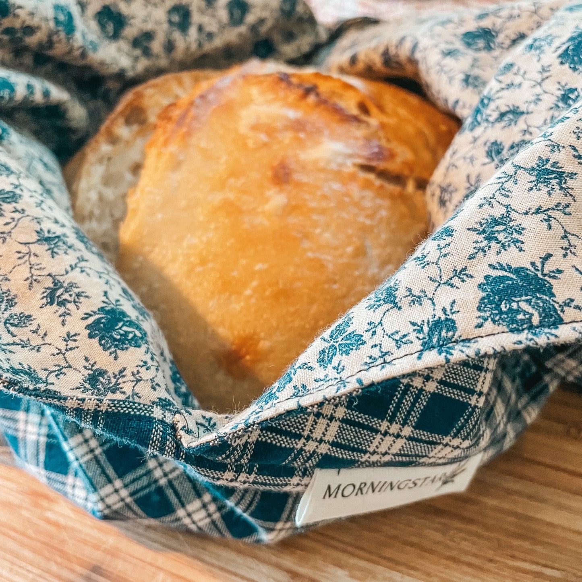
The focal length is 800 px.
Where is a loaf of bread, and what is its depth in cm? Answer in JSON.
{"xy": [263, 214], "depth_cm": 31.1}
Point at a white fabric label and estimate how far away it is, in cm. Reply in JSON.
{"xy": [379, 488], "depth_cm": 27.1}
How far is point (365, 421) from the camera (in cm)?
25.1
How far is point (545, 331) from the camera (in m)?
0.23
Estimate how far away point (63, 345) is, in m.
0.26
